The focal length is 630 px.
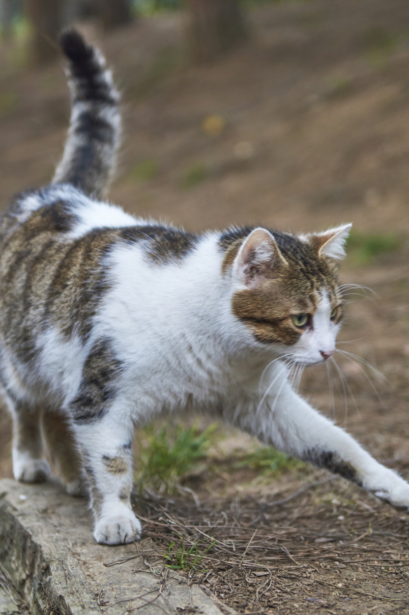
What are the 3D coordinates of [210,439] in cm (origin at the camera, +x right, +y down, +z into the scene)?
(3, 73, 351)

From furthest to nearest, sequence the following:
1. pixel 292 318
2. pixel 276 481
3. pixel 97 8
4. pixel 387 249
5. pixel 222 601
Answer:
pixel 97 8, pixel 387 249, pixel 276 481, pixel 292 318, pixel 222 601

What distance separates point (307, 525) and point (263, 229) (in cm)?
123

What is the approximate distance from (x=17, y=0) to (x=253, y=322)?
87.6 ft

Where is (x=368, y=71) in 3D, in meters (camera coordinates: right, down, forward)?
(2.16, -3.10, 8.29)

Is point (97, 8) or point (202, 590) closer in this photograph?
point (202, 590)

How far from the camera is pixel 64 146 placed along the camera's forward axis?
3623mm

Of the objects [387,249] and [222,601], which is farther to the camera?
[387,249]

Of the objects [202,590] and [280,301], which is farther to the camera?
[280,301]

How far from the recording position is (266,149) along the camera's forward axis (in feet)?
26.7

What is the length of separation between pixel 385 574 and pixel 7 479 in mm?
1653

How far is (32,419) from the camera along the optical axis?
305 centimetres

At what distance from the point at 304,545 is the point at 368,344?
6.96 ft

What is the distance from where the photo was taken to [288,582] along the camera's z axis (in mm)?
1934

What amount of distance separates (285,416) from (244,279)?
0.62 m

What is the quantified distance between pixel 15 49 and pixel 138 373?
47.3 ft

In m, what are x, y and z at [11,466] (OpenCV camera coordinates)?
(-1.10, 0.90, 3.59)

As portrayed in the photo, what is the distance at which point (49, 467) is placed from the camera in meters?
3.03

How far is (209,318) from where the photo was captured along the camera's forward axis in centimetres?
234

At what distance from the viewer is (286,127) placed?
8327 millimetres

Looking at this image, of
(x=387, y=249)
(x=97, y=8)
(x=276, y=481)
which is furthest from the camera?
(x=97, y=8)

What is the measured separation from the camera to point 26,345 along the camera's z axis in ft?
8.89

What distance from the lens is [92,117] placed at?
3.43 metres
